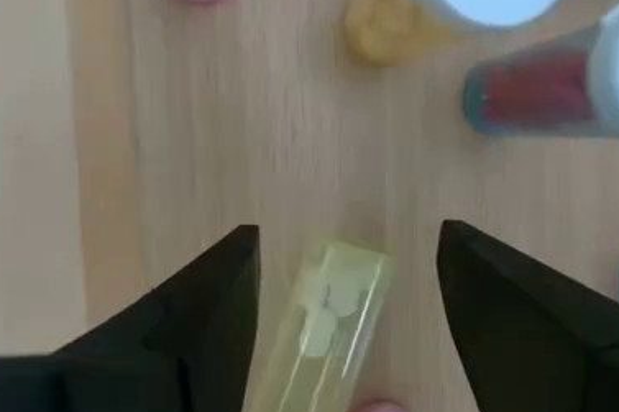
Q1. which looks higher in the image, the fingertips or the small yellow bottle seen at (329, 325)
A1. the fingertips

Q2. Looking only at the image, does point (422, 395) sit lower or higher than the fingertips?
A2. lower

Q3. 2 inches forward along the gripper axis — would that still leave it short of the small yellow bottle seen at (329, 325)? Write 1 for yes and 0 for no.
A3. 0

